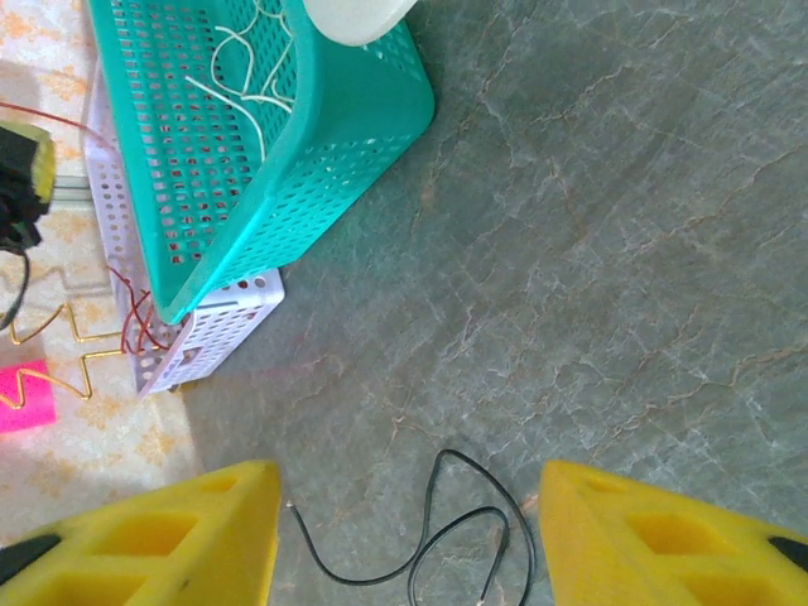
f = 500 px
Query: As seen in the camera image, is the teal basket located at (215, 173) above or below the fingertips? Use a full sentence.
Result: In the camera image, the teal basket located at (215, 173) is above the fingertips.
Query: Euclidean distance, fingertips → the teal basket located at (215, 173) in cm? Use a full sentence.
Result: From the fingertips, the distance to the teal basket located at (215, 173) comes to 37.8 cm.
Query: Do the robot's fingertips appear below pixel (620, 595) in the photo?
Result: No.
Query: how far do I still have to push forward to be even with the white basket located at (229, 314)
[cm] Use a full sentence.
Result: The gripper's remaining advance to be level with the white basket located at (229, 314) is 28.5 cm.
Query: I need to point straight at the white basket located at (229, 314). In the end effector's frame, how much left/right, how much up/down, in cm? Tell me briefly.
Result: The gripper should go 14.6 cm left and 11.4 cm down.
